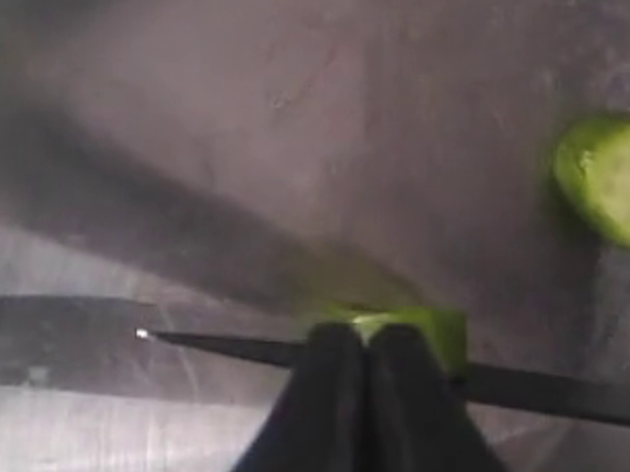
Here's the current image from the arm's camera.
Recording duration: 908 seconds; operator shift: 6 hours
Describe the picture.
A close, blurry view shows dark gripper fingers over a greyish shiny surface with a long, dark, pointed blade and green pieces, one with a pale cut face.
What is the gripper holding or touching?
The gripper's dark fingers appear to be at a green piece beside a long, dark, pointed blade.
Does the knife located at (626, 406) fall at a range of less than 0.4 m from the camera? Answer yes or no.
yes
Of the point at (512, 205) and the point at (25, 11), which has the smaller depth? Answer in a sentence.
Looking at the point at (512, 205) and the point at (25, 11), what sits nearer the lens is the point at (25, 11).
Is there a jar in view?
No, there's no jar.
which one is more distant the point at (583, 282) or the point at (90, 85)
Answer in a sentence.
Between the point at (90, 85) and the point at (583, 282), the one that lies farther from the camera is the point at (583, 282).
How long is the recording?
908 seconds
